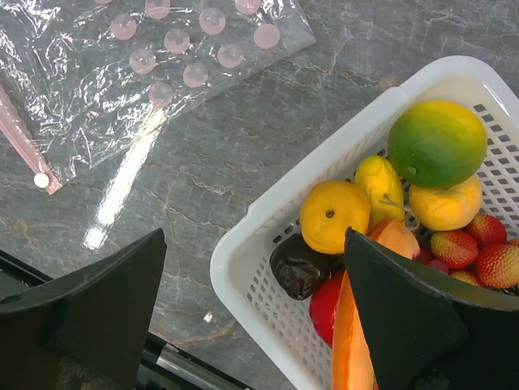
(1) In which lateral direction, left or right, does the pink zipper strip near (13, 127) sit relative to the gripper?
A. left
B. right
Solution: A
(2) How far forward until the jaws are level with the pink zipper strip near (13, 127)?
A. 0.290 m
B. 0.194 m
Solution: B
